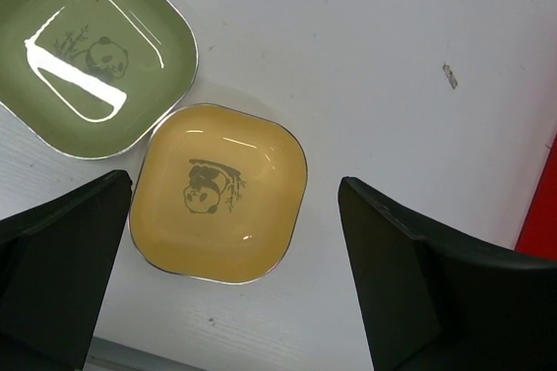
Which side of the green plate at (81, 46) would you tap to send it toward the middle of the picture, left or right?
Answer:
Left.
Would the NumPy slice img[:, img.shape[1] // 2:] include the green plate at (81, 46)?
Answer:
No.
